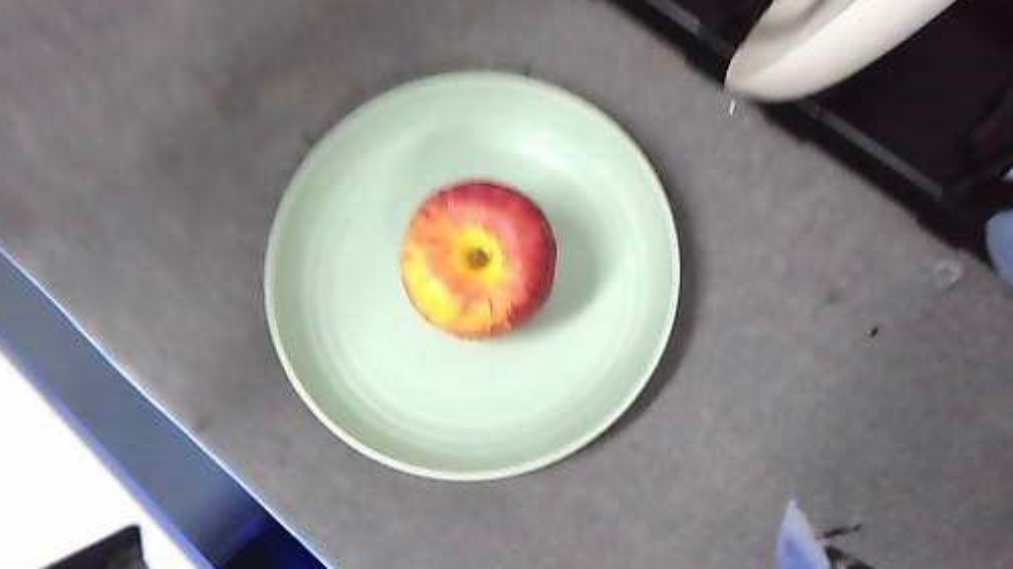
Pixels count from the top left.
In a smallest-to-largest lineup, would putting the green plate located at (x=446, y=408) before the apple be a mistake? Answer: yes
True or false: the apple is not smaller than the green plate located at (x=446, y=408) in real life? Answer: false
